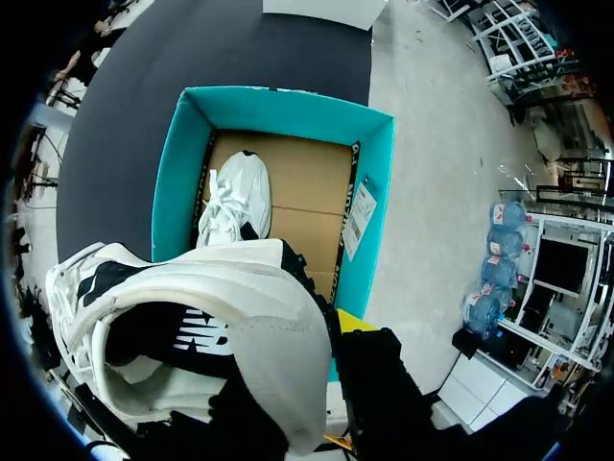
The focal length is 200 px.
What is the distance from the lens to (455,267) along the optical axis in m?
1.475

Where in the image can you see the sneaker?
(221, 317)

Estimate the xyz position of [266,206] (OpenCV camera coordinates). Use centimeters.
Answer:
(-8.8, -4.7, 31.3)

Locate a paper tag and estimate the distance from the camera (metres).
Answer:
[361,217], 0.290 metres

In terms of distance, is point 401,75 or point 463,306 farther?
point 463,306

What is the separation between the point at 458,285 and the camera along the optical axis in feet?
4.984

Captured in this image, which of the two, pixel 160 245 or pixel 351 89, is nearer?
pixel 160 245

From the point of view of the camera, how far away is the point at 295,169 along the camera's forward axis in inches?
13.83

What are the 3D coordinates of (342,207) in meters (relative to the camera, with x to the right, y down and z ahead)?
(0.041, -0.054, 0.378)

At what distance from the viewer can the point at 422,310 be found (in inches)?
57.13

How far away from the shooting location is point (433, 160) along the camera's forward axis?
1.294 meters

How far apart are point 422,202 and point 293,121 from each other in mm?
1292

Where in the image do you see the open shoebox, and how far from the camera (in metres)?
(177, 182), 0.219 metres

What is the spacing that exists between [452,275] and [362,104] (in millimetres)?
1660

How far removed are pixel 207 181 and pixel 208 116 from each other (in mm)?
121

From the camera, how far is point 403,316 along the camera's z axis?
1.411m

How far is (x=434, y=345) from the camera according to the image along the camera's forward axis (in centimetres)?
158.4

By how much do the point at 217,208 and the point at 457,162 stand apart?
5.906 feet

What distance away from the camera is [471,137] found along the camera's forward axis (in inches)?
53.97

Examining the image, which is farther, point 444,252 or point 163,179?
point 444,252
